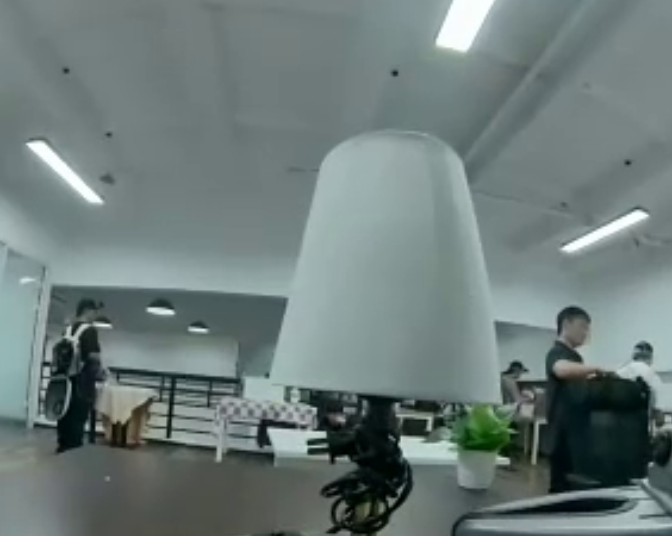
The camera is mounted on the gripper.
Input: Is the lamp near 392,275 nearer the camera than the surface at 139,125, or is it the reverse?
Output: The lamp near 392,275
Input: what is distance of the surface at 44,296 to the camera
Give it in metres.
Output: Around 3.64 m
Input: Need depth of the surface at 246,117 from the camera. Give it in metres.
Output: Around 3.47 m
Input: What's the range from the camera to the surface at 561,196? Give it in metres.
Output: Around 4.08 m
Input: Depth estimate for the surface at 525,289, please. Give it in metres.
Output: Around 5.15 m
